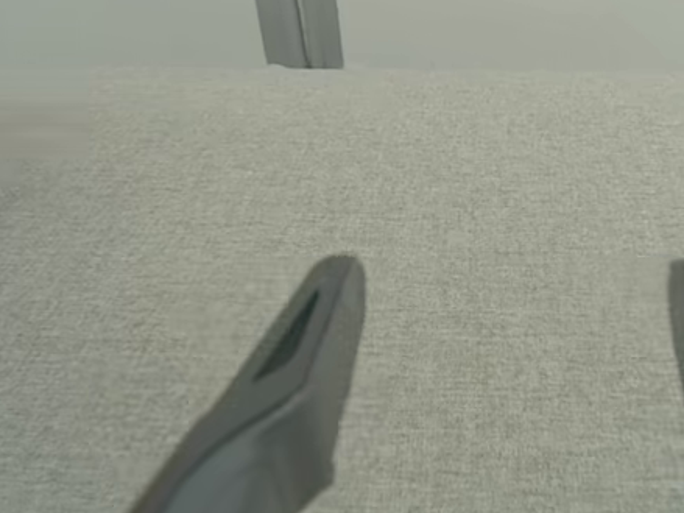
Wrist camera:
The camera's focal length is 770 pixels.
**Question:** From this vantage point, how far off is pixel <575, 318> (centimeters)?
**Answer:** 24.7 cm

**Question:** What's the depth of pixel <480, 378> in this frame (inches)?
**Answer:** 9.2 in

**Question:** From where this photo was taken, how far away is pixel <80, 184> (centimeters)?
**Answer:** 34.4 cm

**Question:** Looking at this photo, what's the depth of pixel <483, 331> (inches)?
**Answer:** 9.7 in

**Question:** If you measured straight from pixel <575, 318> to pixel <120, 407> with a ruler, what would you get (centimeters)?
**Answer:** 14.2 cm

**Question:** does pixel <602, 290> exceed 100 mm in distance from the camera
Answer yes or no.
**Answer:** yes

